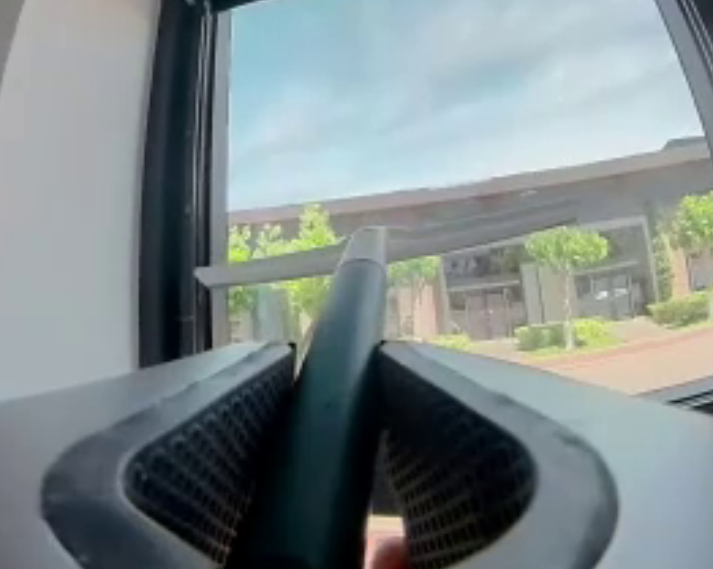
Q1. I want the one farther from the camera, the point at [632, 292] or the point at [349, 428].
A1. the point at [632, 292]

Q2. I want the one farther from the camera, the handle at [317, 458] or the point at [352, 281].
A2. the point at [352, 281]

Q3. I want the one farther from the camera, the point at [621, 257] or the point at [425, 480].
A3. the point at [621, 257]

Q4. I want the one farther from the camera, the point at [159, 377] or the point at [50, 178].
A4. the point at [50, 178]

